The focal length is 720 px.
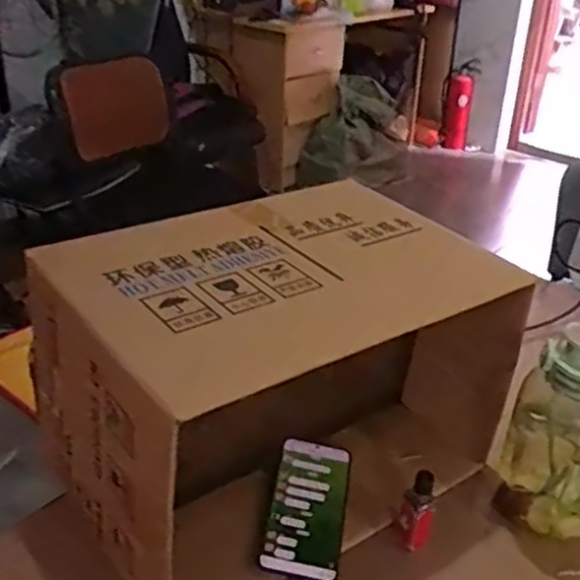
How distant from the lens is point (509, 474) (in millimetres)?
739

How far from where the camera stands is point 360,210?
77.8 cm

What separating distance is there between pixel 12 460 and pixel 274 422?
1.325 metres

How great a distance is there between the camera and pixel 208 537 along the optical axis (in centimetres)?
66.7

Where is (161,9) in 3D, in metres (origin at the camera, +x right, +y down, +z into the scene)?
(-0.386, -0.842, 2.211)

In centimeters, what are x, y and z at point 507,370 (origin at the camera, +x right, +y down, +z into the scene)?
(22.7, 8.4, 74.6)

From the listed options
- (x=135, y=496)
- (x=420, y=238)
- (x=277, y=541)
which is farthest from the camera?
(x=420, y=238)

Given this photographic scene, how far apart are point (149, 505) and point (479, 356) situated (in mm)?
367

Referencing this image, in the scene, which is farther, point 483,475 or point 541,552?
point 483,475

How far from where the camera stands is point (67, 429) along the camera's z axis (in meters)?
0.694

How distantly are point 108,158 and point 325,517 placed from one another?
1.795m

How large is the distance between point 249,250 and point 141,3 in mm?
1579

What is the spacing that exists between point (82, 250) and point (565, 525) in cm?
54.6

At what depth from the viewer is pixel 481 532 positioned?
2.342 ft

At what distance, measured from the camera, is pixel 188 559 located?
0.651 metres

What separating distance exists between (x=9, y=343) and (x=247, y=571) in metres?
0.548

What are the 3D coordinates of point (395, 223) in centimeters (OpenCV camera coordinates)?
(11.2, -7.1, 76.9)

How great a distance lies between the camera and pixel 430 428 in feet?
2.596

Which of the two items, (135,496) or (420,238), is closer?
(135,496)

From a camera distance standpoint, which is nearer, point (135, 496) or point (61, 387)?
point (135, 496)

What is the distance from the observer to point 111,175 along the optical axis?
2.353 metres

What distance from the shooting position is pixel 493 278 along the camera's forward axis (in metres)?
0.686

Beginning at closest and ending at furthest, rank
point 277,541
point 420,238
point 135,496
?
point 135,496, point 277,541, point 420,238
